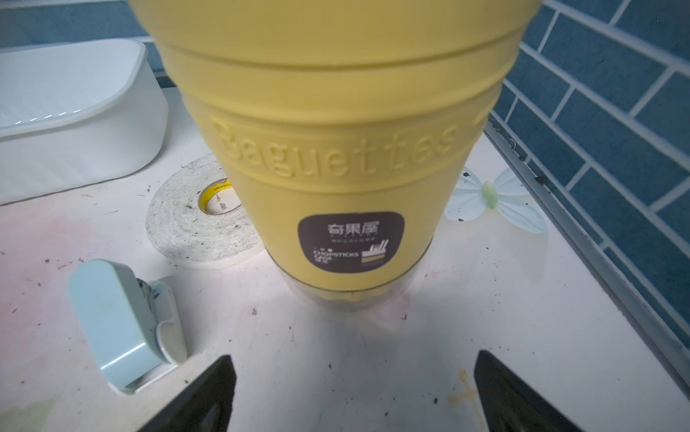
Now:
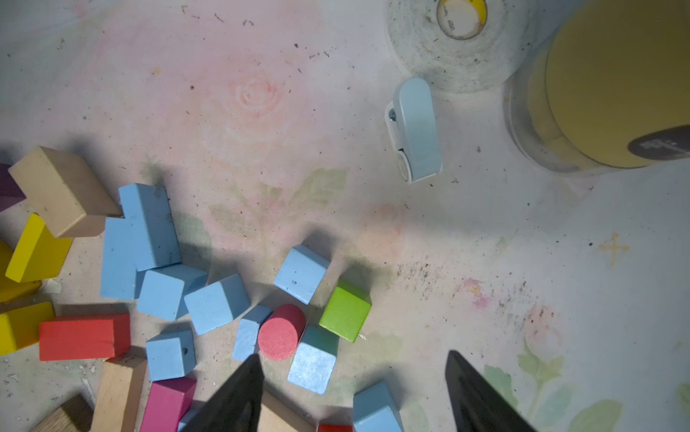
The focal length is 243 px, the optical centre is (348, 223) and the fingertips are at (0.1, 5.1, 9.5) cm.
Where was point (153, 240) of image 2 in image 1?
out of view
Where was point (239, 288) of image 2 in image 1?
out of view
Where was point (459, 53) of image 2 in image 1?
[219, 224]
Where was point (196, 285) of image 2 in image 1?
out of view
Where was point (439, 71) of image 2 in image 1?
[196, 245]
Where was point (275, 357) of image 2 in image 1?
out of view
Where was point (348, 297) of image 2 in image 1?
out of view
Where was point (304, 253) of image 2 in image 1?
out of view
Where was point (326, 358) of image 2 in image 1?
out of view
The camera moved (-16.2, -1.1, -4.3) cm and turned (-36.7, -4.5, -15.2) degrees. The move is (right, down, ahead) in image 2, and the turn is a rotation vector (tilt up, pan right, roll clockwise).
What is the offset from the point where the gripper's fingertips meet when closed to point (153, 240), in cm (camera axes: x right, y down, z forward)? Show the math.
Same point in image 1: out of view, so can't triangulate
Estimated depth ≈ 18.8 cm
Right of the camera = (x − centre x) × depth ÷ focal length = (153 − 348) × 18.8 ÷ 243 = -15.1 cm
Down from the camera = (y − centre y) × depth ÷ focal length = (240 − 223) × 18.8 ÷ 243 = 1.3 cm
Offset = (right, down, depth) − fingertips = (-15.1, 1.3, 18.8) − (0.1, 5.1, 9.5) = (-15.2, -3.8, 9.3) cm
Between the fingers? no
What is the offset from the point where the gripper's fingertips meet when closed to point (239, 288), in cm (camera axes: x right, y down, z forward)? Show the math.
Same point in image 1: out of view, so can't triangulate
Estimated depth ≈ 20.2 cm
Right of the camera ≈ -9.1 cm
Down from the camera ≈ 5.0 cm
Offset = (right, down, depth) − fingertips = (-9.1, 5.0, 20.2) − (0.1, 5.1, 9.5) = (-9.2, -0.1, 10.7) cm
Between the fingers? no
